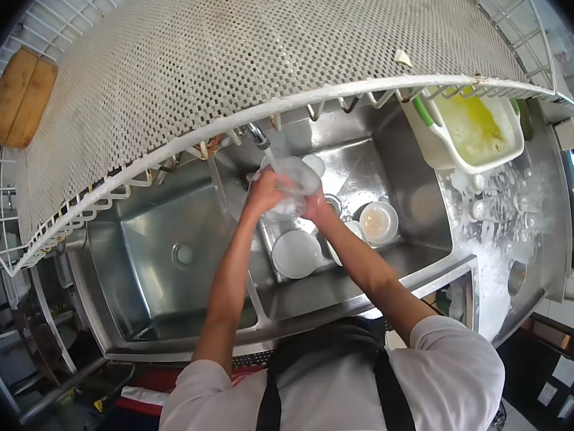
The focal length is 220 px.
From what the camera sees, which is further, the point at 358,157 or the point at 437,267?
the point at 358,157

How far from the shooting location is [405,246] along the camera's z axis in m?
0.907

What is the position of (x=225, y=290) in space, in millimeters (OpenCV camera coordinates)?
(-116, 140, 384)

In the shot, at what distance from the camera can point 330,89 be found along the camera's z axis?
0.284ft

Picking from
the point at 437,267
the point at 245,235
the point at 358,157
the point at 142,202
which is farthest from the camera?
the point at 358,157

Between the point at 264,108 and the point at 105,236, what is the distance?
3.664 feet

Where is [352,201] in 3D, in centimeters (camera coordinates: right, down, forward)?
(28.4, -6.3, 93.3)

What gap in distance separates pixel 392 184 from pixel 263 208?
71.7 cm

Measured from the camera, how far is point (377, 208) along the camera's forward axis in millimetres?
902

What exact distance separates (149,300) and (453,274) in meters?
1.140

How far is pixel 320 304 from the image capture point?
2.626 feet

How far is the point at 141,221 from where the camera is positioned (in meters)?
0.776

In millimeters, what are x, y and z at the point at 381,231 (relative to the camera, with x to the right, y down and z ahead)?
(411, 69, 898)

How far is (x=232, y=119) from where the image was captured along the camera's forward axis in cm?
8.8

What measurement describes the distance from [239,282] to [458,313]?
100.0cm

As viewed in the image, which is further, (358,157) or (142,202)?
(358,157)

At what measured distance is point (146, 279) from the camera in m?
0.757

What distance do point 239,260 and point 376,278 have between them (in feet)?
0.886

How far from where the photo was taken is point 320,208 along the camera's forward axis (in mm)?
528

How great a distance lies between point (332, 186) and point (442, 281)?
0.609 m

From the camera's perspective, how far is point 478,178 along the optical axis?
523mm

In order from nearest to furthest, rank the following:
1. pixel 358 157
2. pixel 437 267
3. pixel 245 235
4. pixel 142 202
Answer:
1. pixel 245 235
2. pixel 437 267
3. pixel 142 202
4. pixel 358 157
